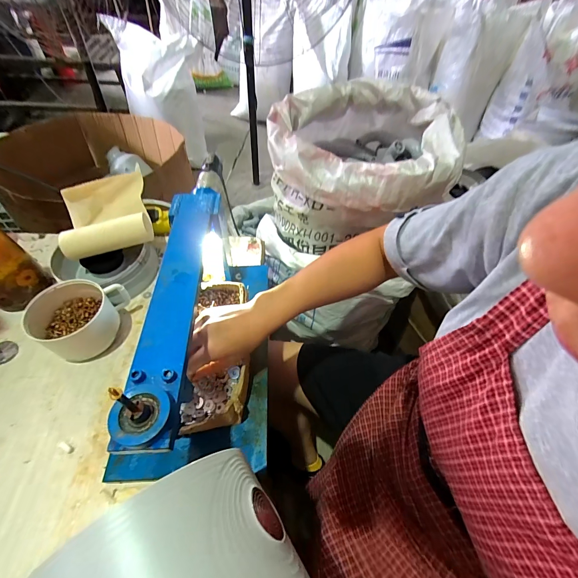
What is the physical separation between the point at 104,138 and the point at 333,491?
1523 mm

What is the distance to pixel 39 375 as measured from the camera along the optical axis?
469mm

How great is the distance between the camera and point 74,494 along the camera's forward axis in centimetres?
37.9

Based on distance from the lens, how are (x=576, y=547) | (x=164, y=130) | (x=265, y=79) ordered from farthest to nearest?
(x=265, y=79), (x=164, y=130), (x=576, y=547)

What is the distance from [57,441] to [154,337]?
0.261m

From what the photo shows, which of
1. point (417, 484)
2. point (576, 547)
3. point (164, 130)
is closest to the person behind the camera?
point (576, 547)

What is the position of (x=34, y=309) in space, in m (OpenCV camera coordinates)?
(-0.420, 0.034, 0.504)

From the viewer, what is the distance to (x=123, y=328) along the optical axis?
521 mm

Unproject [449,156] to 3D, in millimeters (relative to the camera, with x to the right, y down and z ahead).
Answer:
(287, -237, 545)

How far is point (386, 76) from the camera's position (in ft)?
6.565

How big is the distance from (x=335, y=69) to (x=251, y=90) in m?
1.240

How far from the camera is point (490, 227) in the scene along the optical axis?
0.843 ft

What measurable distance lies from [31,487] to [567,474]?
546 millimetres

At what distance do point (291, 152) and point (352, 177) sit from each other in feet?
0.363

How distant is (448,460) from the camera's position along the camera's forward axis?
0.296 metres

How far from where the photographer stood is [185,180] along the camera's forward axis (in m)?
1.089

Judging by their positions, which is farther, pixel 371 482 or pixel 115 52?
pixel 115 52

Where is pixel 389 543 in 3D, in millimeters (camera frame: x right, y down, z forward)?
(138, 347, 416)

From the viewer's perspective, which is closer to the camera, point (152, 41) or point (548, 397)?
point (548, 397)

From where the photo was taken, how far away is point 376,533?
434 millimetres

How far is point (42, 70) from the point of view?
199.1 centimetres

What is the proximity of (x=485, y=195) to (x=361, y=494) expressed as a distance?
1.468 feet
